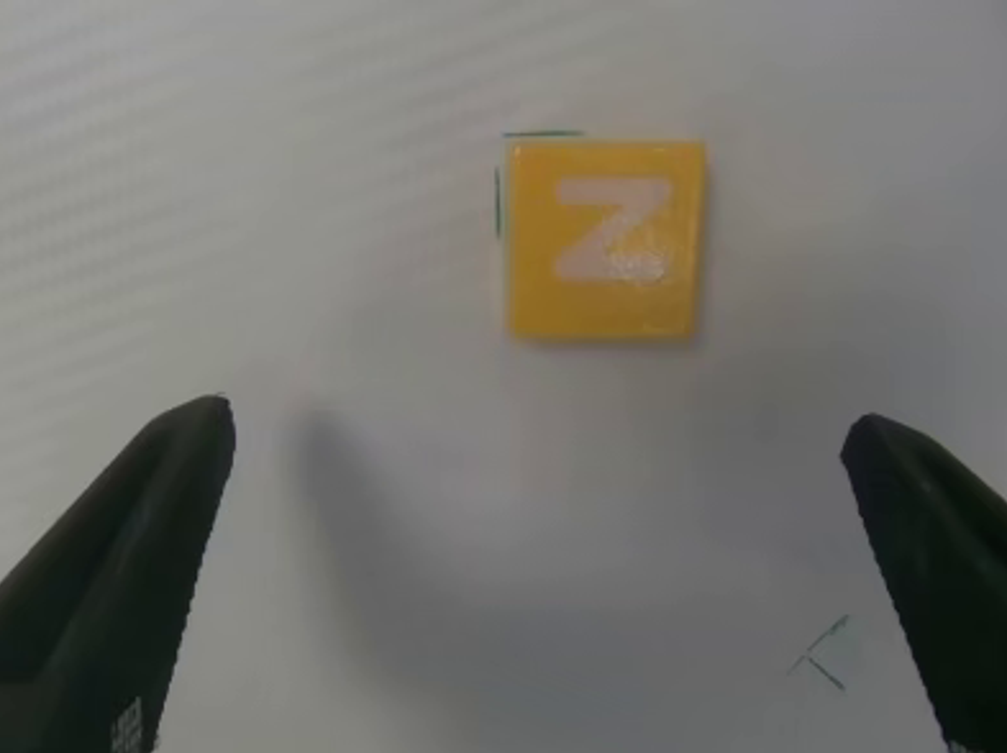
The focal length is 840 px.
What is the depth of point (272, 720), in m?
0.175
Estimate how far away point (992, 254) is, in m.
0.145
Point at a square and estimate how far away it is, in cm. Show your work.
Pixel: (600, 239)
Opposite edges: (604, 142), (604, 339)
Span in pixels = 339 - 142 = 197 px
Physical span ≈ 2.9 cm
Depth = focal length · physical span / span in pixels = 840 · 2.9 / 197 = 12.4 cm
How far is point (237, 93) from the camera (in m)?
0.133
